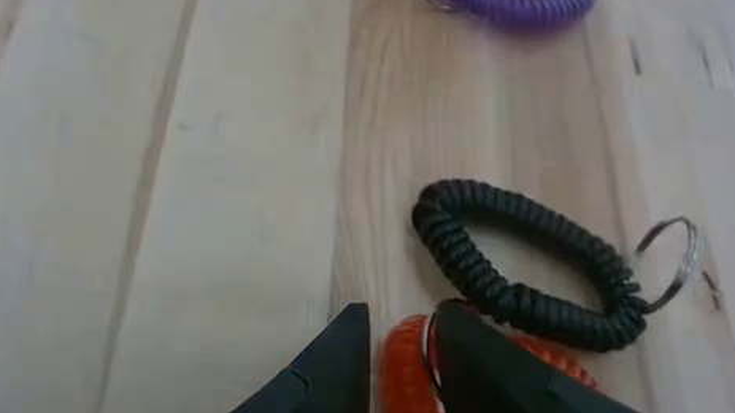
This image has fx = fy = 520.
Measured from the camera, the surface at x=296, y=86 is 14 cm away.
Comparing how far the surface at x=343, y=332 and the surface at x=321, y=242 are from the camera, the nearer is the surface at x=343, y=332.
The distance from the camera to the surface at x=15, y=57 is 13 cm.
